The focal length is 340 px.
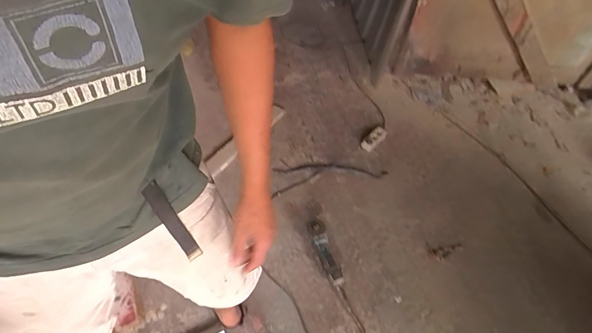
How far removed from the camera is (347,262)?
56.33 inches

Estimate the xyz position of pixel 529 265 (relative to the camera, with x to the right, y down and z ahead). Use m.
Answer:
(1.006, 0.426, 1.431)

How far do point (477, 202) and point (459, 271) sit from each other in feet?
1.22

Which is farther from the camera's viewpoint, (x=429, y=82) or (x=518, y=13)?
(x=429, y=82)

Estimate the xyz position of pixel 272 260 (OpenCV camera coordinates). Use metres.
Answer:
(-0.095, 0.387, 1.397)

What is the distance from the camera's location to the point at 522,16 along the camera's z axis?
1.93m

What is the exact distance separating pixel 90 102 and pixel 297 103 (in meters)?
1.91

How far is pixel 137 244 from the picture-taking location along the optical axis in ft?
1.66

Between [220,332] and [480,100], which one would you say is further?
[480,100]

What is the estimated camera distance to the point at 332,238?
1485 millimetres

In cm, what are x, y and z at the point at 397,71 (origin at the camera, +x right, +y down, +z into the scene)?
(66.4, -62.1, 220.5)

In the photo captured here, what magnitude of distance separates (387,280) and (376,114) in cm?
105.8

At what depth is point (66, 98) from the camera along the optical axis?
0.22m

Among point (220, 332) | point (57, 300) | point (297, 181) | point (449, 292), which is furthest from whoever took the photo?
point (297, 181)

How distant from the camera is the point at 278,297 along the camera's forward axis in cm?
131.9

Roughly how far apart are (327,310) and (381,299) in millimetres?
219

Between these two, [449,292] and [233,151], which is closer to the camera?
[449,292]

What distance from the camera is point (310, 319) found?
4.193 ft

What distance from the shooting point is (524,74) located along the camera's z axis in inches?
88.10

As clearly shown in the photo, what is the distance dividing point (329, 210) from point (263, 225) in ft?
3.46

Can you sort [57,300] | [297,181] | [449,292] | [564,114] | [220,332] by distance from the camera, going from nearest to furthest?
[57,300] → [220,332] → [449,292] → [297,181] → [564,114]

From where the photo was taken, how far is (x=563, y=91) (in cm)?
227.3

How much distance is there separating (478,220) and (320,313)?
84.6cm
